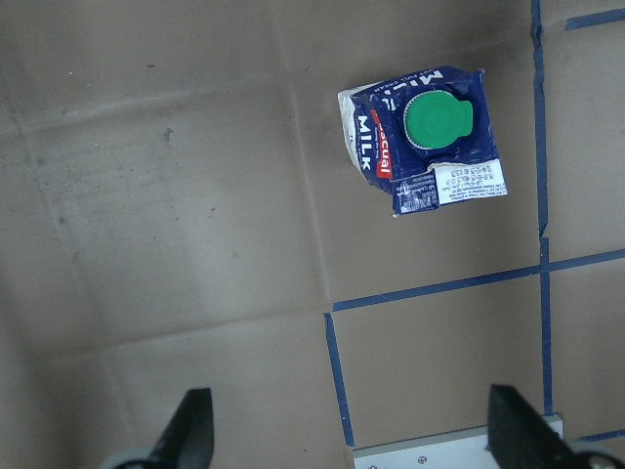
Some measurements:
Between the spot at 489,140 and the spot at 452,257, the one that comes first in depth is the spot at 489,140.
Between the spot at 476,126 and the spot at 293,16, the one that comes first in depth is the spot at 476,126.
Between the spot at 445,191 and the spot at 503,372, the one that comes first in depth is the spot at 445,191.
